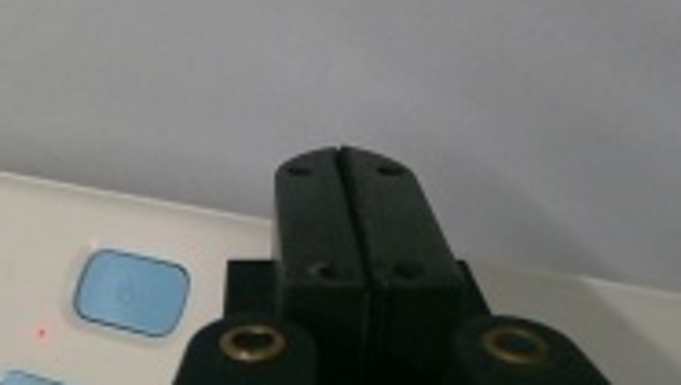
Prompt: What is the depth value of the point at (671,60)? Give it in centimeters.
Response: The estimated depth of the point at (671,60) from the camera is 15.0 cm.

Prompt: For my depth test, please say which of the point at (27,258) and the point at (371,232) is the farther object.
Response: For the point at (27,258) versus the point at (371,232), the deeper object is the point at (27,258).

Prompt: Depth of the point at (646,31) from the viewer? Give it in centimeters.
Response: The photo places the point at (646,31) at a depth of 15.3 cm.

